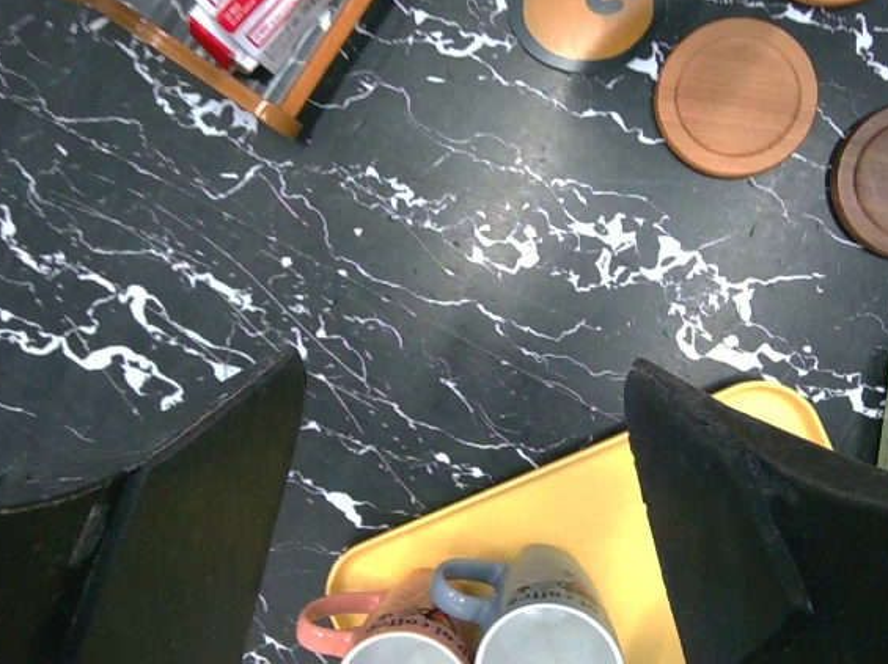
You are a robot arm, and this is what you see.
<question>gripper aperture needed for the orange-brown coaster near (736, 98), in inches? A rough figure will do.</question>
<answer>approx. 3 inches</answer>
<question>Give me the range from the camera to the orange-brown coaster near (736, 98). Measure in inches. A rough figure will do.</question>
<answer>approx. 14 inches</answer>
